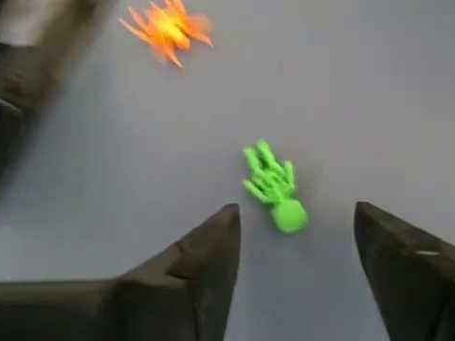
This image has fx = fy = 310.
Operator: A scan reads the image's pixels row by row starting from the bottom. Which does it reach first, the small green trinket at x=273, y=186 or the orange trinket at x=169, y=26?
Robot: the small green trinket
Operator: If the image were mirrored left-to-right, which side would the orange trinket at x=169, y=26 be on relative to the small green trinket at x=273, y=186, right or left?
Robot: right
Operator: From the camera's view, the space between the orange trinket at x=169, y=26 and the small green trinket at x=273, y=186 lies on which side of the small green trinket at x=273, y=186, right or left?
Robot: left
